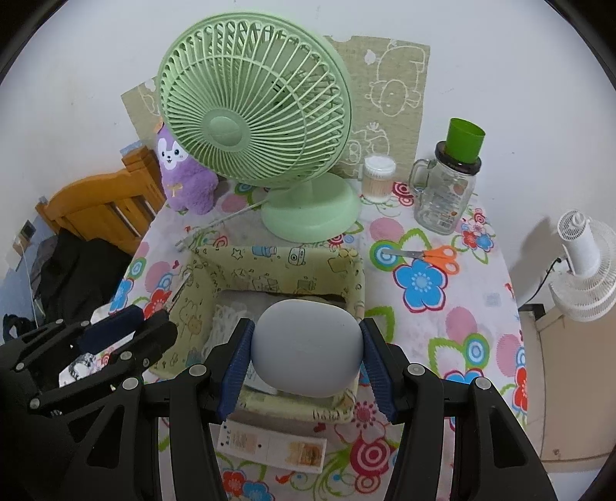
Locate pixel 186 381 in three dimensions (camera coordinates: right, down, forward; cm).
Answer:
(-4.1, 4.1, 6.7)

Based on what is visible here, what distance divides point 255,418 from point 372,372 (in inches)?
8.48

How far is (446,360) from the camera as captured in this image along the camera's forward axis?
0.24m

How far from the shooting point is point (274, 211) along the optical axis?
1.293 feet

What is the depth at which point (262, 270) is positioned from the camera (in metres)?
0.26

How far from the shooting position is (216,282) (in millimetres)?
299

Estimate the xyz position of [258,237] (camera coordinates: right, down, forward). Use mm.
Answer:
(-80, -44, 389)

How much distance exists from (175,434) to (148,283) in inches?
15.88

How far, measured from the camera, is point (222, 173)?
0.812 ft

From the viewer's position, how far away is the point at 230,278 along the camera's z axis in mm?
287

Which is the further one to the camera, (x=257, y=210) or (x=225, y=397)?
(x=257, y=210)

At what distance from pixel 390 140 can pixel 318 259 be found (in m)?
0.30

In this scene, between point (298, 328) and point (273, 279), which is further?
point (273, 279)

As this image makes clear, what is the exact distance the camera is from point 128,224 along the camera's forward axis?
661 mm

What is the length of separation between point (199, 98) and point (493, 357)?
0.45m

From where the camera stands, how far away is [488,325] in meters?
0.26

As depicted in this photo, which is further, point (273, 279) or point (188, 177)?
point (188, 177)

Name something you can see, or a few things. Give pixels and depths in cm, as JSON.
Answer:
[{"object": "pale grey rounded case", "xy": [307, 349], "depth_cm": 10.3}, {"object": "bin", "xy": [277, 258], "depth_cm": 24.5}, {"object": "printed white card", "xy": [272, 449], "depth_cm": 19.5}]
